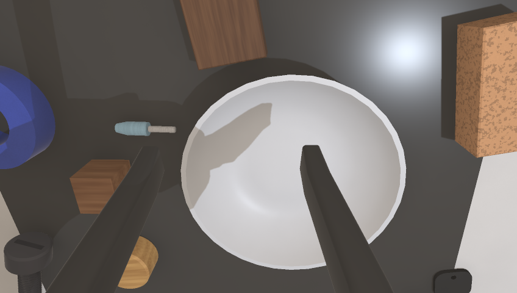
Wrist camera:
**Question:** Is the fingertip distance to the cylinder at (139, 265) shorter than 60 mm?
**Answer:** No

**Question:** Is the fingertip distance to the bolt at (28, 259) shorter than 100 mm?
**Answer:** No

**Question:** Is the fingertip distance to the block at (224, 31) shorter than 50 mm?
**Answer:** No

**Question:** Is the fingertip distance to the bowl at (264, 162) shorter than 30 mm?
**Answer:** No

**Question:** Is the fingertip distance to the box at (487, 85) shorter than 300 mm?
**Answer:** Yes

